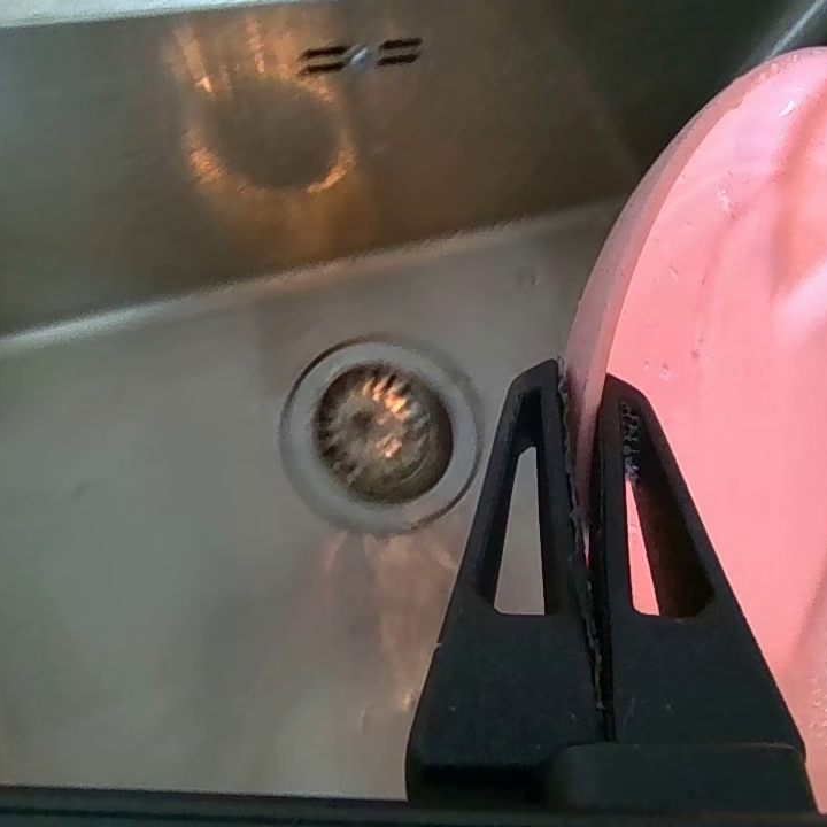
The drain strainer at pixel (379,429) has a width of 11.6 centimeters.
